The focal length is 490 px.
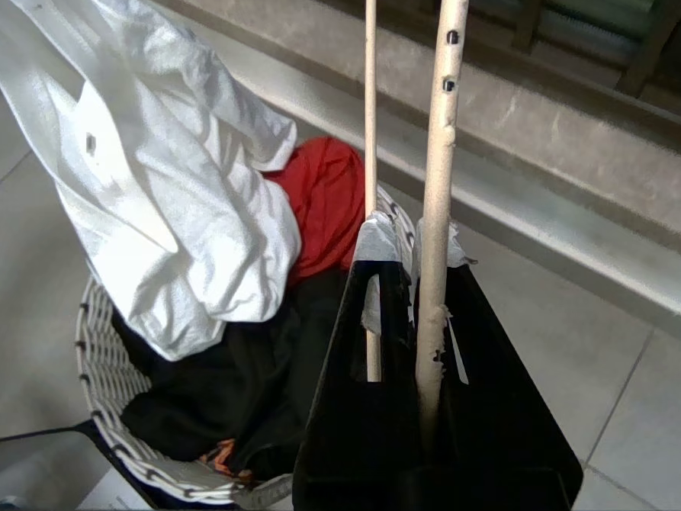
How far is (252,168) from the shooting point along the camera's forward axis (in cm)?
44.7

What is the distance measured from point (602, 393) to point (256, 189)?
1.954ft

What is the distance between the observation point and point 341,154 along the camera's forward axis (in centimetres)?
49.8

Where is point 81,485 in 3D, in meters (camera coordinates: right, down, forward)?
(-0.278, 0.248, 0.545)

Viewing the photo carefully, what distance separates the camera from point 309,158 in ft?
1.619

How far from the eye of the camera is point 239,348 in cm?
48.8

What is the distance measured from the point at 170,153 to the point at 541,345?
2.020 feet

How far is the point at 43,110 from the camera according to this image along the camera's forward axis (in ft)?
1.116

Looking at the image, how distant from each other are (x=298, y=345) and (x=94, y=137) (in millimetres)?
249

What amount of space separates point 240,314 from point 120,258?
0.362ft

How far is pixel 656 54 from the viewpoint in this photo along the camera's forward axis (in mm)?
470

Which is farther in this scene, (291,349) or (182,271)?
(291,349)

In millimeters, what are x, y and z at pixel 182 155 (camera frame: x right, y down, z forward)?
(-124, -78, 394)

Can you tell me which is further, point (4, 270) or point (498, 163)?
point (4, 270)

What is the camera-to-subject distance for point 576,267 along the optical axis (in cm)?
73.0

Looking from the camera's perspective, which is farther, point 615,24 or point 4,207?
point 4,207

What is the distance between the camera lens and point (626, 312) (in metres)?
0.740
